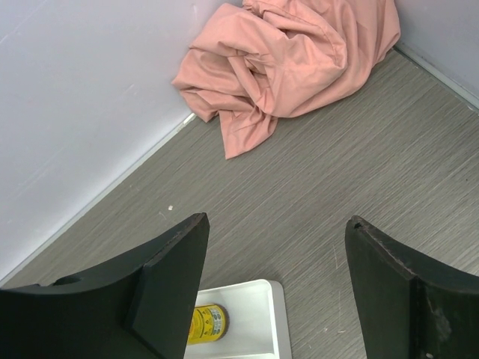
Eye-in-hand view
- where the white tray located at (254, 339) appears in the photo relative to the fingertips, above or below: below
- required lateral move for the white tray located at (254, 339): left
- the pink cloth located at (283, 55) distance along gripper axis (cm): 28.2
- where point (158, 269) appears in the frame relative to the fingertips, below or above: below
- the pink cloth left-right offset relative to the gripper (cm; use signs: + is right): 0.7
